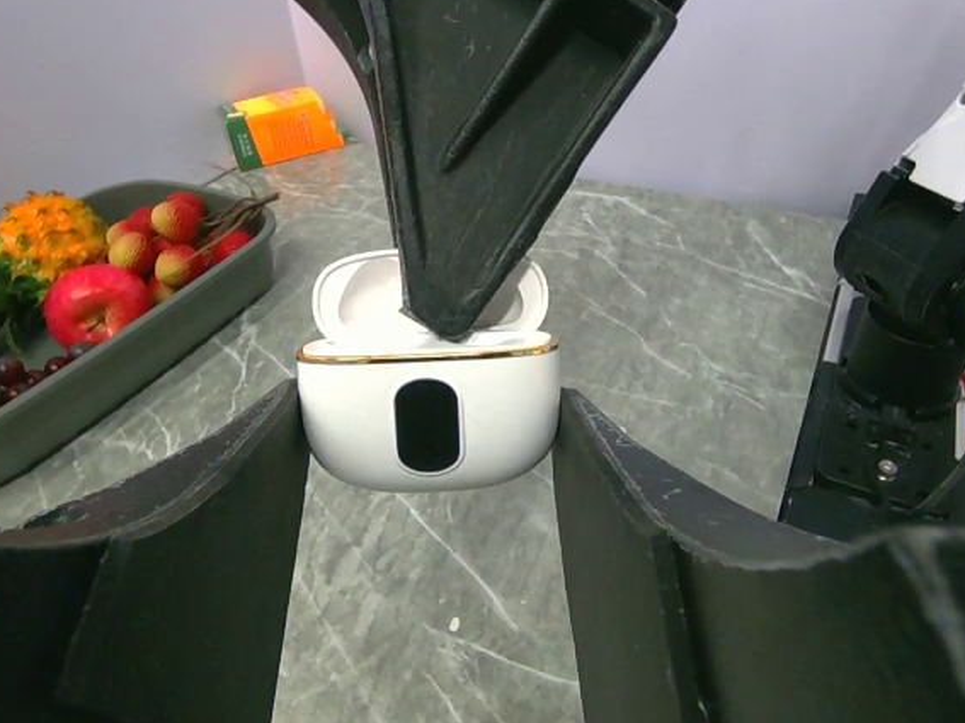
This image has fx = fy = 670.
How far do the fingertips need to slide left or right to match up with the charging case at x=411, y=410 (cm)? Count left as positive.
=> +0.4
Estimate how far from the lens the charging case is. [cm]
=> 12.8
